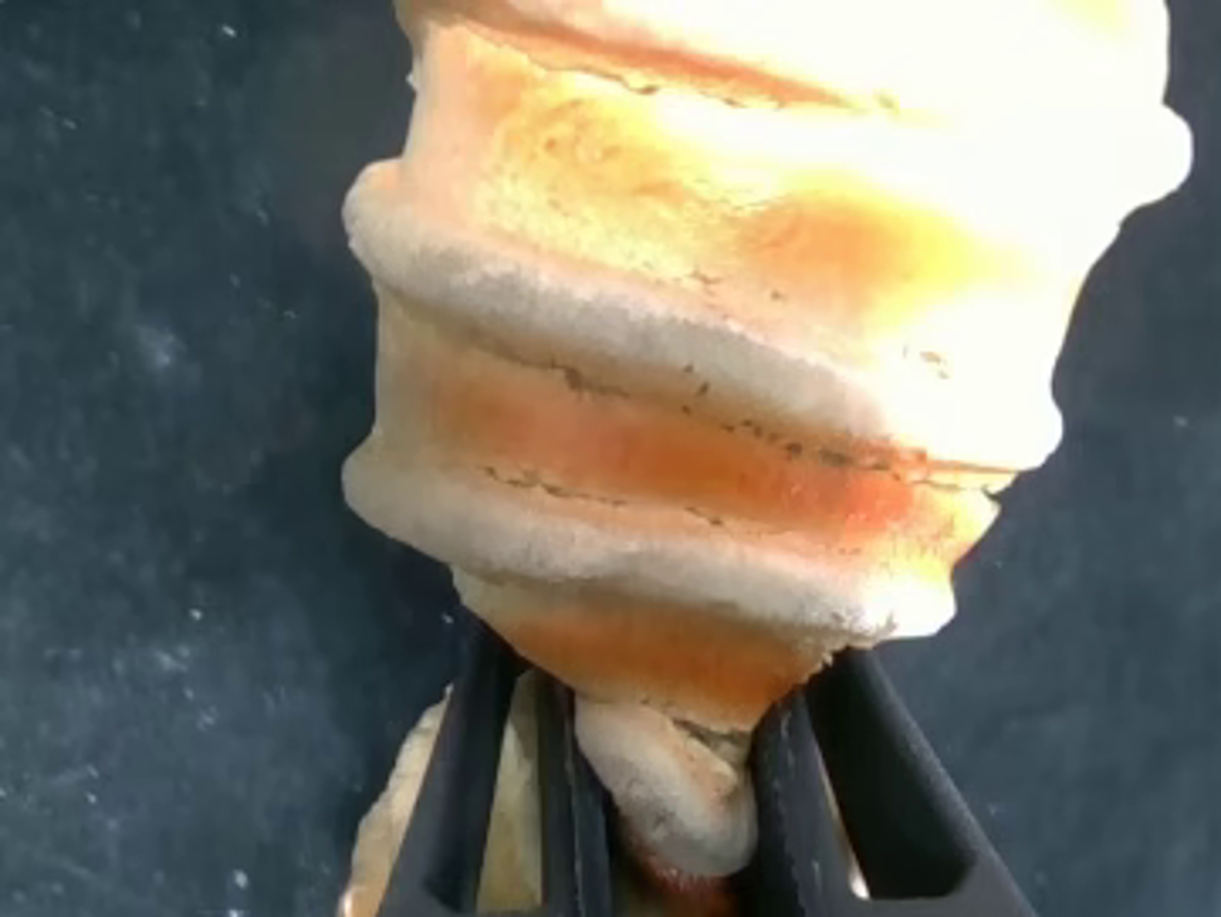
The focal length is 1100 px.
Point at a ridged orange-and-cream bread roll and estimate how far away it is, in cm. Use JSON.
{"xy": [735, 221], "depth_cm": 6.5}
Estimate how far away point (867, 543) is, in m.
0.075
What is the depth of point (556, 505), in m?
0.074
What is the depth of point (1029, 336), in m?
0.075
